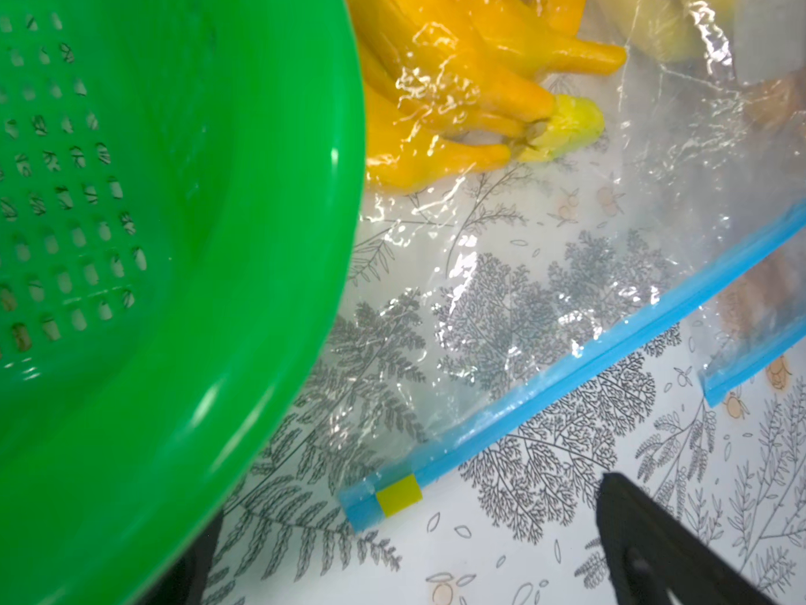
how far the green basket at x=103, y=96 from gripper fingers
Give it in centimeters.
The green basket at x=103, y=96 is located 14.8 cm from the end effector's fingertips.
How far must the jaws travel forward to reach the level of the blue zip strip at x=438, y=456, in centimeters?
The axial distance from the jaws to the blue zip strip at x=438, y=456 is 3.7 cm.
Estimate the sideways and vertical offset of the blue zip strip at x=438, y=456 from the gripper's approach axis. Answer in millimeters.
The sideways and vertical offset from the gripper's axis to the blue zip strip at x=438, y=456 is 13 mm to the right and 34 mm down.
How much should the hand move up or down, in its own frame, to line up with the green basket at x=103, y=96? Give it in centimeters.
In the tool frame, the vertical correction needed to align with the green basket at x=103, y=96 is 7.9 cm up.
